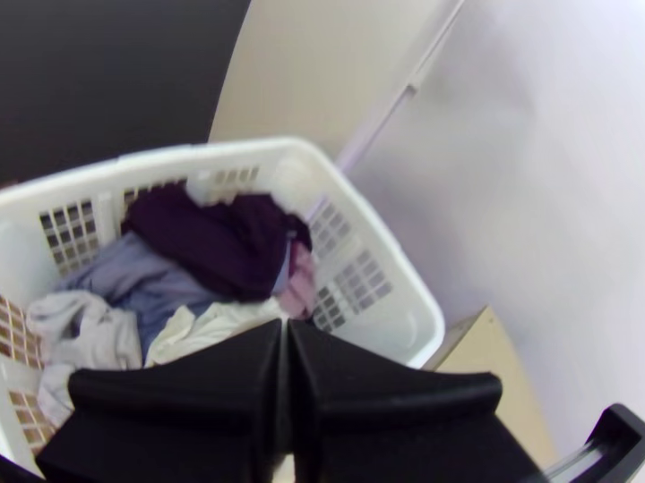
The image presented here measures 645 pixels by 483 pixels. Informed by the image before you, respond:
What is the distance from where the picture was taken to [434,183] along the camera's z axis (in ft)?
1.914

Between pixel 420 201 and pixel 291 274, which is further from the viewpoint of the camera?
pixel 420 201

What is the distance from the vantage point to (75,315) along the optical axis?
271 mm

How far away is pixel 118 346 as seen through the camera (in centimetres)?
27.3

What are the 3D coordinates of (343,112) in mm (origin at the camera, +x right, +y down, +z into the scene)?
(53, -291, 655)

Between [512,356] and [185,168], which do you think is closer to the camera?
[185,168]

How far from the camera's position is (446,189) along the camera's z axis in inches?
22.44

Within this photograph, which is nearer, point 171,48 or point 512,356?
point 512,356

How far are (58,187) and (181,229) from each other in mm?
177

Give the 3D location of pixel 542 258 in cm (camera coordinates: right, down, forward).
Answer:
(40.8, 2.9, 46.3)

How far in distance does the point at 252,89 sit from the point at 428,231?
25.71 inches

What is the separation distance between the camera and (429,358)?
38.4cm

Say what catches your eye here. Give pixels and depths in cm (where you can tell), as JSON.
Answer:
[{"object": "dark cloth", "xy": [224, 241], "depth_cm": 41.0}, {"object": "cream cloth", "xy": [208, 330]}]

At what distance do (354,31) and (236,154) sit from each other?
391mm

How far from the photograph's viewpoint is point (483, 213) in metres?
0.528

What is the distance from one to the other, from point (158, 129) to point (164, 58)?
290 mm

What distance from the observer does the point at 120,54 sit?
0.607 meters

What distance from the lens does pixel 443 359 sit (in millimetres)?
383
